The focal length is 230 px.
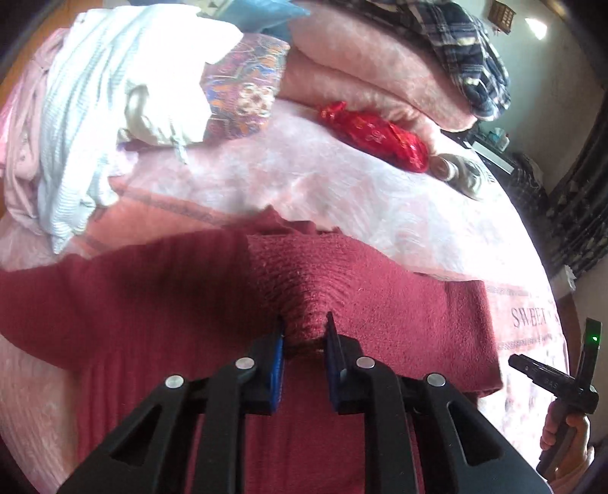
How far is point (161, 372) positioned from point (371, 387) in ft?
0.651

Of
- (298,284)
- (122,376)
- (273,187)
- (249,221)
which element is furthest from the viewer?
(273,187)

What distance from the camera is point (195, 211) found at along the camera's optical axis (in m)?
0.296

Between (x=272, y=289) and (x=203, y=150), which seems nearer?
(x=272, y=289)

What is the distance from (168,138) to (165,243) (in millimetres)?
154

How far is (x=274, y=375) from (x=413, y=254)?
309mm

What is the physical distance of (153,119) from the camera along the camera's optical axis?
228 millimetres

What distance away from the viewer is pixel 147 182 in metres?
0.318

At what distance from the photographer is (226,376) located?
0.222 feet

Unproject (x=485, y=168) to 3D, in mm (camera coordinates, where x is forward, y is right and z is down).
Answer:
(495, 529, -255)

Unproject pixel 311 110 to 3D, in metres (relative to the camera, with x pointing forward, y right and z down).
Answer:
(0.575, 0.025, -0.416)

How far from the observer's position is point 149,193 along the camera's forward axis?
0.304 meters

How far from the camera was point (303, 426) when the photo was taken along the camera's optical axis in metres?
0.171

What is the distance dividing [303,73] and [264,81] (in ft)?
1.023

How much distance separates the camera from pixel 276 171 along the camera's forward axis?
1.249 ft

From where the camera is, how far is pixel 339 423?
177 mm

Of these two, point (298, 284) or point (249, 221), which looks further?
point (249, 221)

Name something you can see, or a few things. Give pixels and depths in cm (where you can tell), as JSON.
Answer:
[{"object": "pink bed blanket", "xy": [342, 182], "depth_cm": 39.3}, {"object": "patterned cloth", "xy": [243, 84], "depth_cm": 28.6}, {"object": "red shiny pouch", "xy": [376, 133], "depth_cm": 47.2}, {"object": "plaid garment", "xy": [467, 49]}, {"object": "dark red knit garment", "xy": [380, 304], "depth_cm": 16.9}]
